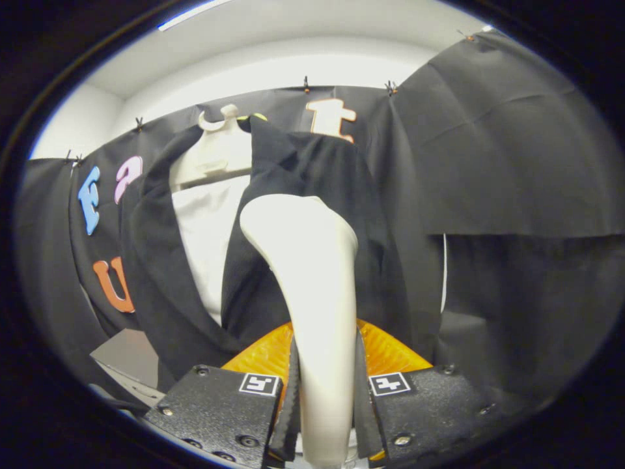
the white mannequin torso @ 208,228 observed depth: 224 mm.
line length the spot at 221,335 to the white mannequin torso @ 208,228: 144 mm.
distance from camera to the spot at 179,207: 224 mm.
